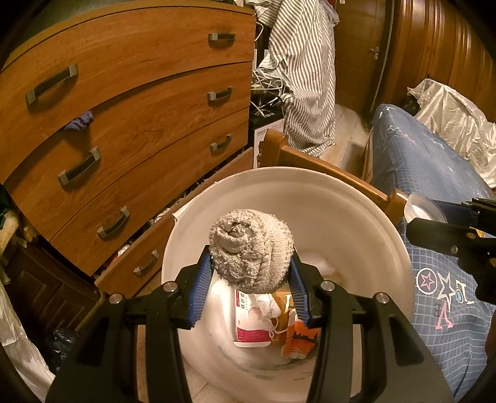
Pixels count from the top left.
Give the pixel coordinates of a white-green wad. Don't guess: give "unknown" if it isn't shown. unknown
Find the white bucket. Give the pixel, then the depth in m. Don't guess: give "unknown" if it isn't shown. column 356, row 217, 0.197 m
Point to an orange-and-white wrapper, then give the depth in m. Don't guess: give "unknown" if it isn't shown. column 302, row 338, 0.207 m
